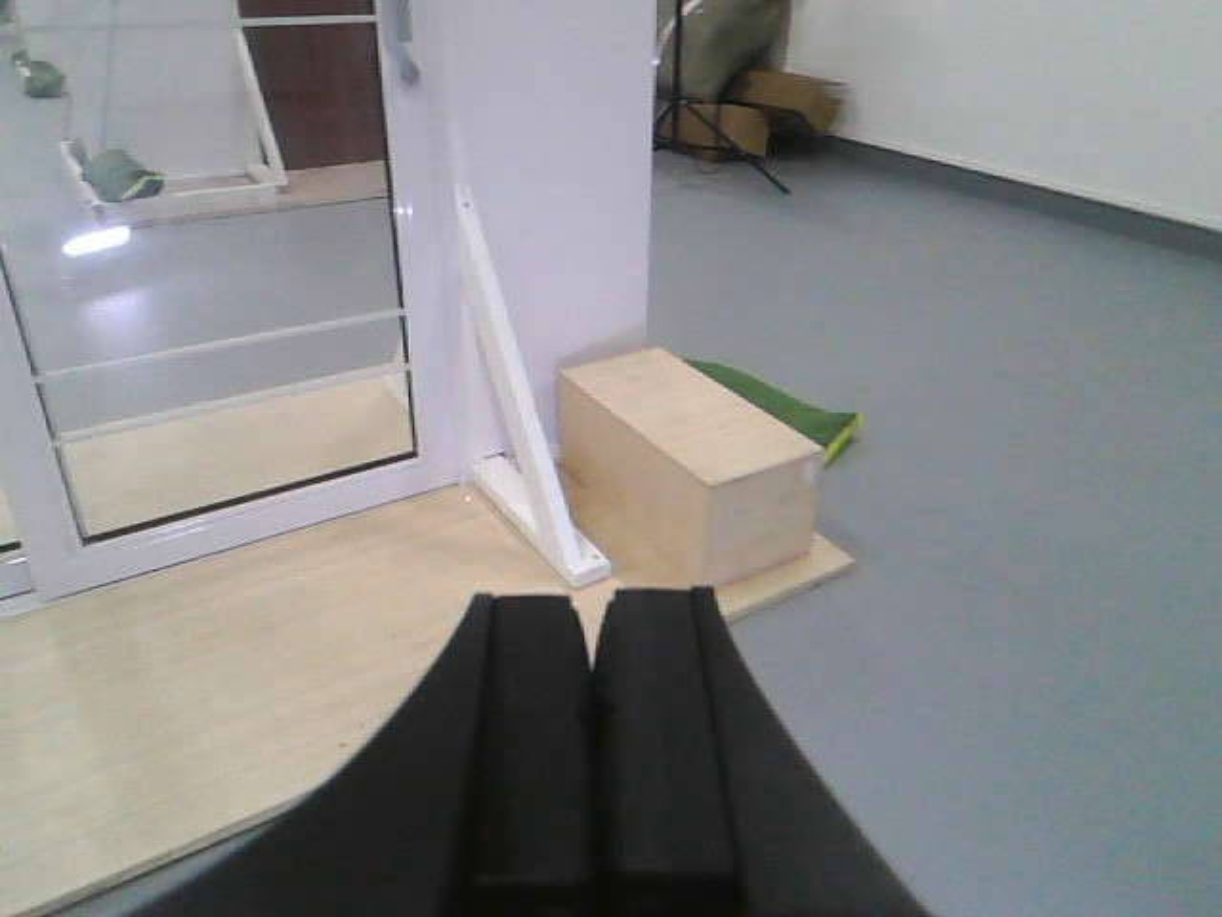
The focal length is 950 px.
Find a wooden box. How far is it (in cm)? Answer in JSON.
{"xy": [688, 469], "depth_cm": 149.5}
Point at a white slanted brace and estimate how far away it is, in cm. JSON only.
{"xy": [520, 430], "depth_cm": 158.2}
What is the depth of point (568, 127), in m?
1.660
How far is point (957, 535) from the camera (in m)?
1.744
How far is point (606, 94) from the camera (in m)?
1.675
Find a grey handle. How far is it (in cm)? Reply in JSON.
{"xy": [403, 48], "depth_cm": 144.9}
